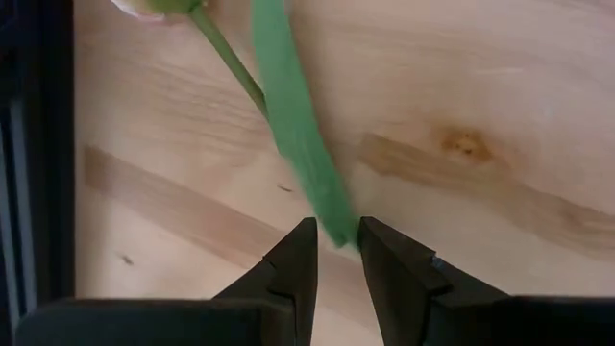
Identify whichever of the point at [332, 262] and the point at [106, 213] lies farther from the camera.

The farther one is the point at [106, 213].

How far is it from the thin green stem at [229, 57] over to the point at [425, 178]?

Best guess: 8 cm.

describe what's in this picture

A black two-fingered gripper is at the tip of a green leaf beside a flower stem on a light wood surface, with a dark object along the left edge.

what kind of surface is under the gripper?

It's a light wooden surface with darker brown strips and a knot.

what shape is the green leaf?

long, narrow strip

which is nearer, the point at [318, 84] or the point at [140, 73]

Should be the point at [318, 84].

